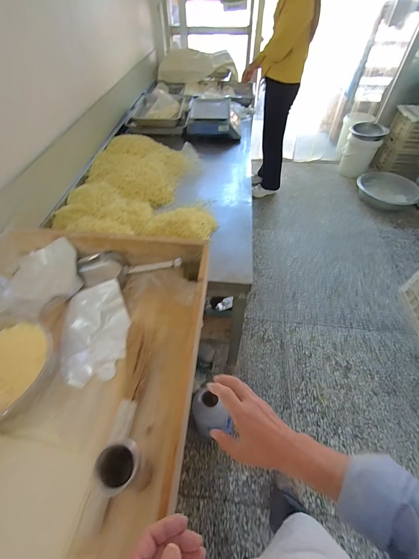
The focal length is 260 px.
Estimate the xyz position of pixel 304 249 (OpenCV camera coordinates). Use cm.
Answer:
(78.8, -25.1, 214.4)

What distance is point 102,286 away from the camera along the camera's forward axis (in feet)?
2.405

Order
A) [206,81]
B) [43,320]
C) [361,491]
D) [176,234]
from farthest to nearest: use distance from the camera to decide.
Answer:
[206,81]
[176,234]
[43,320]
[361,491]

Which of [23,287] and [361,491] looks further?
[23,287]

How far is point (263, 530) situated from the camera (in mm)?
1053

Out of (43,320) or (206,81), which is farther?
(206,81)

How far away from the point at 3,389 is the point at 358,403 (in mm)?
1546

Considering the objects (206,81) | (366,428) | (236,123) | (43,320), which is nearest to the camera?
(43,320)

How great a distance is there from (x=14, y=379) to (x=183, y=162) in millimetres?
1157

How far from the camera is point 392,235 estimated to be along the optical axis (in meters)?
2.292

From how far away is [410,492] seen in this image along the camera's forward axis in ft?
0.946

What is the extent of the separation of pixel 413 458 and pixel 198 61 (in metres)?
2.998

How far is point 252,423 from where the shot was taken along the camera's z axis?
353mm

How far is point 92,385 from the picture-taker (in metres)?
0.627

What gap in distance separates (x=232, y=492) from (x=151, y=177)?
1450mm

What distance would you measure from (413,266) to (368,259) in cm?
35.2

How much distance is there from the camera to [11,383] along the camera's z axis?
597 millimetres

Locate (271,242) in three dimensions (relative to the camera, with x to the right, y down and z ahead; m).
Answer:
(0.524, -0.309, 2.180)

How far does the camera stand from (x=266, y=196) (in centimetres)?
260.8

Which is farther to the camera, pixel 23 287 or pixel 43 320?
pixel 23 287

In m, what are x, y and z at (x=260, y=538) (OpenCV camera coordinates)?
(0.204, 1.038, 1.039)

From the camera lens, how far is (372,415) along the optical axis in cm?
134.5

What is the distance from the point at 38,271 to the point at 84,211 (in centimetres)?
34.7
